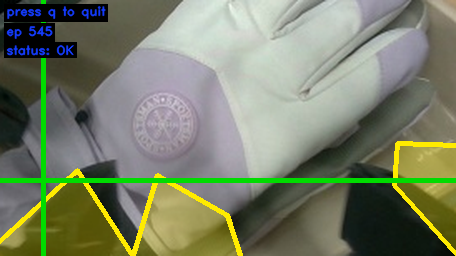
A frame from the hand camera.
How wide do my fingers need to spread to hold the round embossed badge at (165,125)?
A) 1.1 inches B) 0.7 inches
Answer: A
